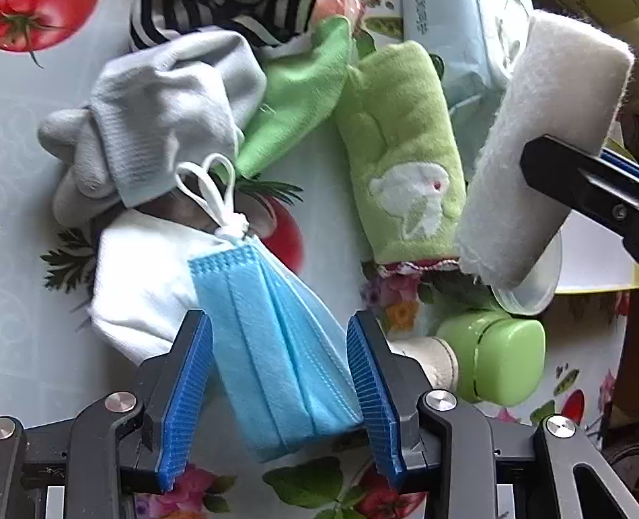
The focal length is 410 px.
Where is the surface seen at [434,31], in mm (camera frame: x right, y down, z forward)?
(72, -133, 213)

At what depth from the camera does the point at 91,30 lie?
0.153 meters

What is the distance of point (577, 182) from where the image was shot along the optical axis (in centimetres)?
11.3

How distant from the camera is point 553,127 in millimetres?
117

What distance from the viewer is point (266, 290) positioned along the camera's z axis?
0.139 meters

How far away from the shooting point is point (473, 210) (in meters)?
0.149

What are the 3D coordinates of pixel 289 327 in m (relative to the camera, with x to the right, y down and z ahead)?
(-0.010, 0.024, 0.143)

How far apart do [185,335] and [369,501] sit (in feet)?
0.656

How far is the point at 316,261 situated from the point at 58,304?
127mm

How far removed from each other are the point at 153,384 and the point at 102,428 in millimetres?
18

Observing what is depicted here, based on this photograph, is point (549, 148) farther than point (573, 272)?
No

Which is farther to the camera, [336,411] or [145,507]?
[145,507]

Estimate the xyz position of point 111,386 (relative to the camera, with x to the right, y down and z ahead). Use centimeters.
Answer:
(-9.2, 6.0, 16.4)

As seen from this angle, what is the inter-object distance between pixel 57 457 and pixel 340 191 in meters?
0.184

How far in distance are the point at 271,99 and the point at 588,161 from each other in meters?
0.130

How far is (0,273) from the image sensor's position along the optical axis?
0.139 metres

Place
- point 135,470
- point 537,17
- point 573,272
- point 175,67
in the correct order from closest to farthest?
point 135,470, point 537,17, point 175,67, point 573,272

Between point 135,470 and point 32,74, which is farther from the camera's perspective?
point 32,74

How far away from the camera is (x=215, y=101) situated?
0.142m

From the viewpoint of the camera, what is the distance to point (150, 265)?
0.146 m

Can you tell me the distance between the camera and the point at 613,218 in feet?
0.342

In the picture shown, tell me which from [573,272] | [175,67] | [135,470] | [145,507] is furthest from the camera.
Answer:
[573,272]

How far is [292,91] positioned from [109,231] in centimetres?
9.6
